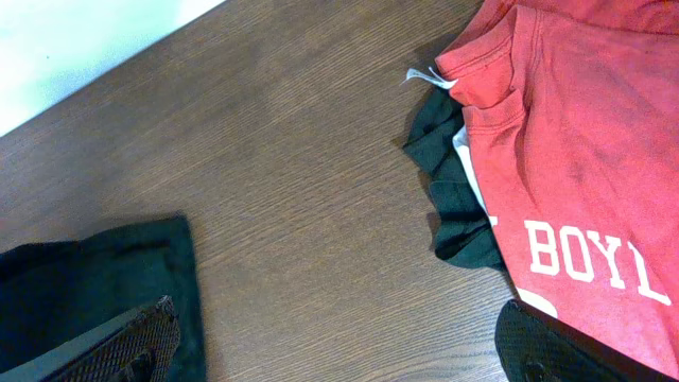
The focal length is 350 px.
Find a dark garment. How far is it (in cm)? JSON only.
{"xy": [465, 244], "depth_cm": 28.7}
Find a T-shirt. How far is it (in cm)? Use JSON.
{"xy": [564, 89], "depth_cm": 26.9}
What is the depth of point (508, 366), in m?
0.09
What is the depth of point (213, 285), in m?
0.34
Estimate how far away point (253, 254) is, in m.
0.33
